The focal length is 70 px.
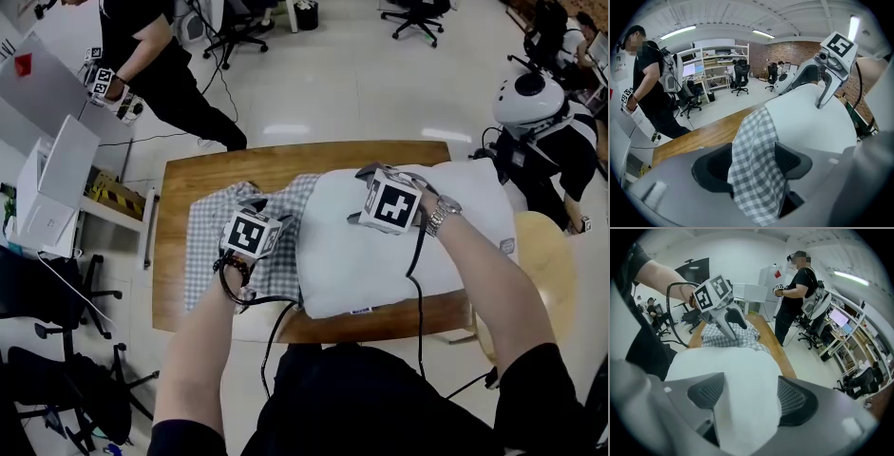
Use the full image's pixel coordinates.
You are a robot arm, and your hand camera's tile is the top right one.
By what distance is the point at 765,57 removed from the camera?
3532 mm

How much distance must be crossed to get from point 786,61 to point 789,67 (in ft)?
2.15

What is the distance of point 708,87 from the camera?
7.166ft

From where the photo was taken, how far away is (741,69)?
171.3cm

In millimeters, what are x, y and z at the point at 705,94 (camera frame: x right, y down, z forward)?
(-1276, -443, 1578)

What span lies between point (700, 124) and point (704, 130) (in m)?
1.20

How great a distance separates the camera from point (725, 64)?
84.15 inches

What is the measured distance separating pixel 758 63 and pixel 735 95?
3606 millimetres

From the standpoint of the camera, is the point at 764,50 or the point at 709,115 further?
the point at 764,50

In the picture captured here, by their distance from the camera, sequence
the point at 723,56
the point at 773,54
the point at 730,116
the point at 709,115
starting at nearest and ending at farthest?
the point at 730,116 → the point at 709,115 → the point at 723,56 → the point at 773,54

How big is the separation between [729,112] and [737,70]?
3.863 feet

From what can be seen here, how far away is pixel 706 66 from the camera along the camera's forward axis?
1.81 metres

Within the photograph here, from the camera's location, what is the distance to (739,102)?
1782 millimetres

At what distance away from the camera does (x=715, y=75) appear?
2.31 meters

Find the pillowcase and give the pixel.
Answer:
[756, 142]

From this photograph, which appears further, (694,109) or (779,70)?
(779,70)

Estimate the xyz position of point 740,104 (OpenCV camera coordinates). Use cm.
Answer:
(-31.8, -16.0, 171.0)

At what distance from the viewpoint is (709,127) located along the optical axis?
263mm
